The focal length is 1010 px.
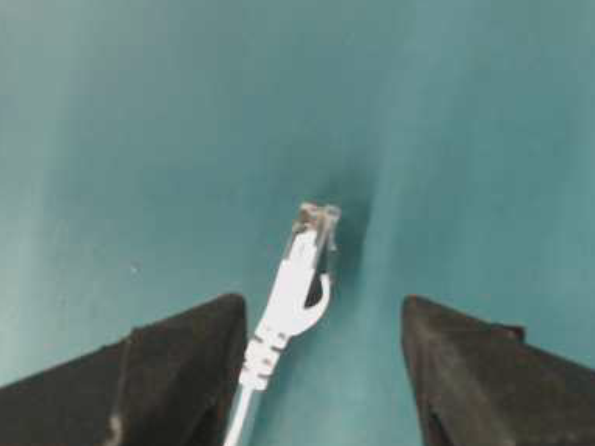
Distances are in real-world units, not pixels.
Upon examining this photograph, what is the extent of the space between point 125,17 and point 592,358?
0.12 meters

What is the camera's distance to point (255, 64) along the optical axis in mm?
211

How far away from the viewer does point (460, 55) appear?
0.683 ft

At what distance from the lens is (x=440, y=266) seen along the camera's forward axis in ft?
0.67

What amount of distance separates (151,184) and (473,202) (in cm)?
6.6

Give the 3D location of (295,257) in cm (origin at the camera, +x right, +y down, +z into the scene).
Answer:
(0.0, 0.7, 19.6)

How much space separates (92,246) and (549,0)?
0.11 meters

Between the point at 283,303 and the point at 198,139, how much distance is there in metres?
0.04

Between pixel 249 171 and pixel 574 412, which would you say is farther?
pixel 249 171

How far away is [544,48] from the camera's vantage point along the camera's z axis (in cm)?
20.7

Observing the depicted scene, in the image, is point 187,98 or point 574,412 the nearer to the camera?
point 574,412

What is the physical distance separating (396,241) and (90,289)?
6.4 cm

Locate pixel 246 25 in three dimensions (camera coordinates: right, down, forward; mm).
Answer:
(-11, -41, 212)

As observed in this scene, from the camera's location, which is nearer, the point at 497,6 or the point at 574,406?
the point at 574,406

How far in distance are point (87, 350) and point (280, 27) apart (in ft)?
0.26

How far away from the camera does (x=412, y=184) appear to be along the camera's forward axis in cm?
20.7

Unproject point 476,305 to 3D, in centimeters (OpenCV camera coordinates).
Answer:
(3.6, 1.7, 20.4)

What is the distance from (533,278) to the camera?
0.20m

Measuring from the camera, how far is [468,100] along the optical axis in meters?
0.21

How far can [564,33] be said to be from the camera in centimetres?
20.7

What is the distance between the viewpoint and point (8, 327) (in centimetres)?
21.2
